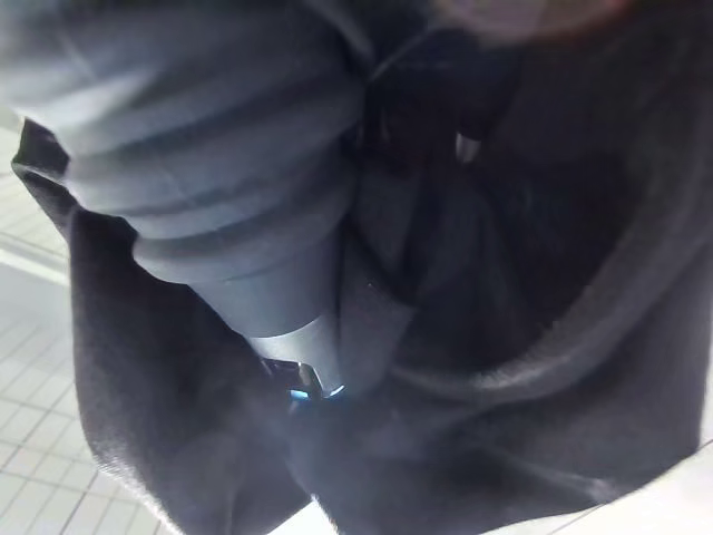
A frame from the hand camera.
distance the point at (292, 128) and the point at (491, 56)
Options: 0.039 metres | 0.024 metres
0.039 metres
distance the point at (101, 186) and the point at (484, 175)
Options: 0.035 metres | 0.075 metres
0.075 metres
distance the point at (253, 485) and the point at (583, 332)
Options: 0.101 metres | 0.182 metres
0.101 metres
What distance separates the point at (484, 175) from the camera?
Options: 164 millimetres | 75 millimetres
75 millimetres
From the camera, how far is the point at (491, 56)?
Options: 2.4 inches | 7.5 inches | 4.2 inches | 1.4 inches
2.4 inches
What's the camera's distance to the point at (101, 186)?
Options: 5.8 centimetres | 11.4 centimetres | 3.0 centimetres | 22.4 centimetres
5.8 centimetres
